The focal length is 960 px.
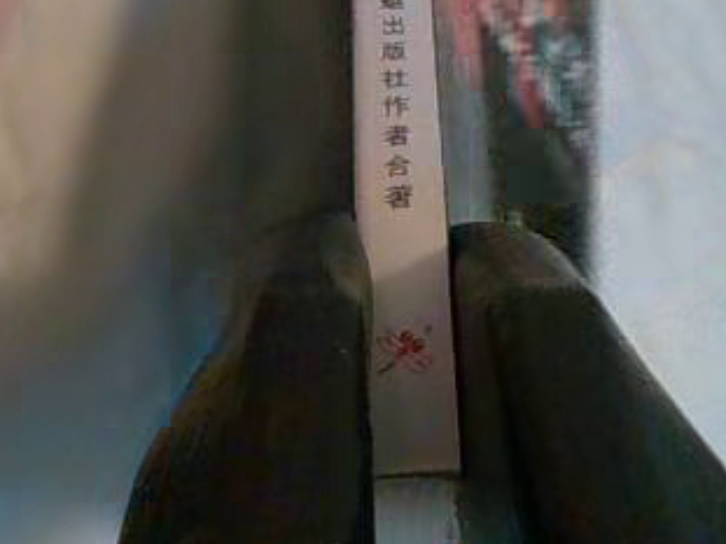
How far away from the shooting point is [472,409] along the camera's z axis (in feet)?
0.26

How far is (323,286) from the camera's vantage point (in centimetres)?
7.8

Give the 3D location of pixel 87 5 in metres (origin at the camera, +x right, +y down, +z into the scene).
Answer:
(-0.043, -0.041, 0.144)

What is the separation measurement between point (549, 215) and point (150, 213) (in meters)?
0.09

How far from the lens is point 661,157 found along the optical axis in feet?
0.93

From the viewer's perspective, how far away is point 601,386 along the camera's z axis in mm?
71

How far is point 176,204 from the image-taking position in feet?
0.50

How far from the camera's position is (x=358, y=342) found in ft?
0.24

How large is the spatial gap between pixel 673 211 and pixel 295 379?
235 millimetres

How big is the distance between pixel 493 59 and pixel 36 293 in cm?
10.9

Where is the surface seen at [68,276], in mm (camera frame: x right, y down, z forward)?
(-43, 1, 138)

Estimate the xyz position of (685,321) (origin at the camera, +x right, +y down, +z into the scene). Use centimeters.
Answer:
(9.1, 1.3, 27.5)

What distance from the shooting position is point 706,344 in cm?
28.1

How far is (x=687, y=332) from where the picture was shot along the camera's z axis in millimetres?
274

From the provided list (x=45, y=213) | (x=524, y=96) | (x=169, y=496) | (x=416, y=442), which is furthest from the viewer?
(x=524, y=96)

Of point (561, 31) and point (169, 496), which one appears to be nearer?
point (169, 496)

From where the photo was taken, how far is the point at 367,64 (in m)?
0.11

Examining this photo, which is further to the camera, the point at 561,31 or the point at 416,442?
the point at 561,31

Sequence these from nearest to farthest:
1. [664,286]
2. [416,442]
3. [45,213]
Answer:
[416,442], [45,213], [664,286]

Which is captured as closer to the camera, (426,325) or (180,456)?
(180,456)

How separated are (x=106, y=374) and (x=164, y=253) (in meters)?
0.02

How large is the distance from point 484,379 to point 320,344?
1.4 centimetres
